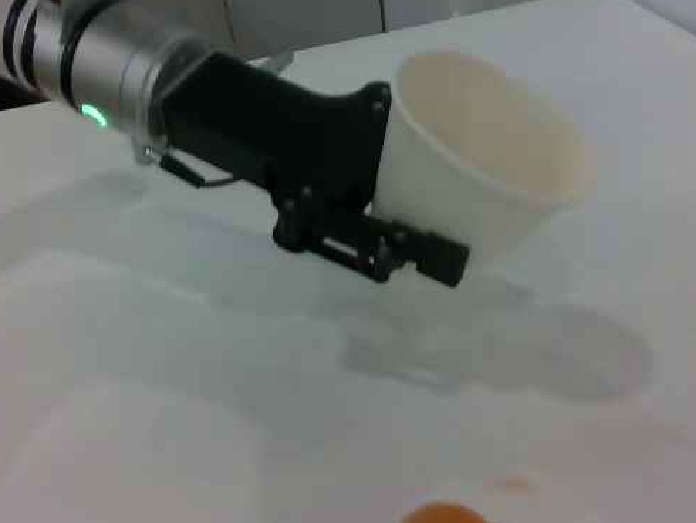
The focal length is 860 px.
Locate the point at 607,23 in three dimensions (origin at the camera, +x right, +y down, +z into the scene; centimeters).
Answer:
(22.6, -20.8, 75.4)

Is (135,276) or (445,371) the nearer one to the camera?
(445,371)

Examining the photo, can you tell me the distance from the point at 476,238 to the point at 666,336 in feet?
0.45

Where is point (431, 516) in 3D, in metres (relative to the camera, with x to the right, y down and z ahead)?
(0.033, 0.101, 0.346)

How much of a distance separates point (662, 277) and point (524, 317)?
7.9 centimetres

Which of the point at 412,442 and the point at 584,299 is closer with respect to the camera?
the point at 412,442

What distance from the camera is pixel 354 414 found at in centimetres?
39.5

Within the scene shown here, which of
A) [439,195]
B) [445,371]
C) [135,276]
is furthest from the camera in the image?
[135,276]

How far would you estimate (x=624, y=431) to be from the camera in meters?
0.37

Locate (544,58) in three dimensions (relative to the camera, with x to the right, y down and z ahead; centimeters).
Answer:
(16.0, -16.5, 70.1)

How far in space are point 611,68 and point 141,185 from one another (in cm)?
37.1

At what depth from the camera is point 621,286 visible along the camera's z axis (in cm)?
45.4

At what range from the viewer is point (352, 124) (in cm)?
35.2

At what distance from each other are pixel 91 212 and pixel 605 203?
0.33 meters

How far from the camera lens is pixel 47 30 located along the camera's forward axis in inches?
14.45

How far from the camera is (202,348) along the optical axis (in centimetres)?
44.3

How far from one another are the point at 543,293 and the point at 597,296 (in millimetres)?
27

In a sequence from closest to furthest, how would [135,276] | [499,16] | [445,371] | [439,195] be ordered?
1. [439,195]
2. [445,371]
3. [135,276]
4. [499,16]

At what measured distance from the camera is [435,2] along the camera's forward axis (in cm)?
163.6

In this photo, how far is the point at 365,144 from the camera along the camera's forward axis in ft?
1.15

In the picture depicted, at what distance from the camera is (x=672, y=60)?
0.68 m

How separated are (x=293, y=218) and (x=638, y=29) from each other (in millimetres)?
501
